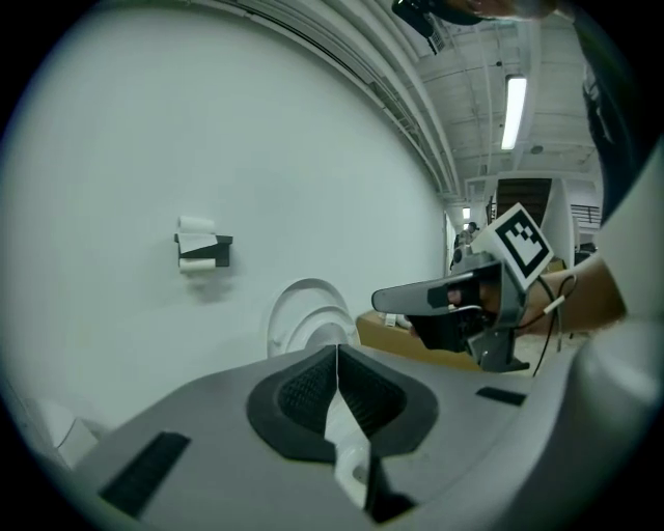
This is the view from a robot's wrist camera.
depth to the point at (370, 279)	1.11 m
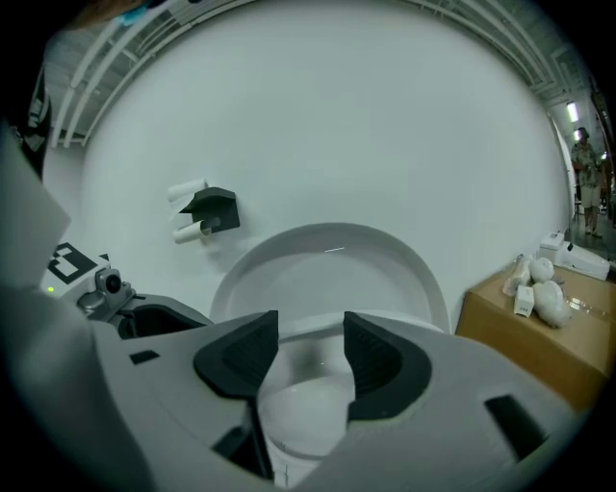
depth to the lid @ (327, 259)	0.19 m
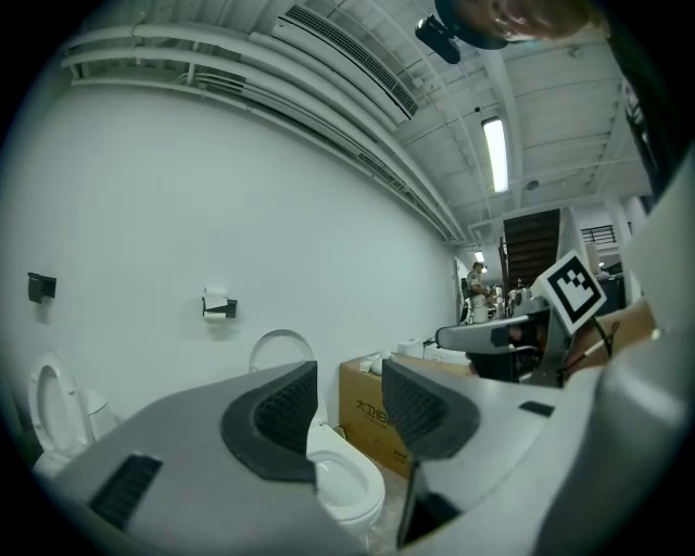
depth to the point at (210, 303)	0.61 m
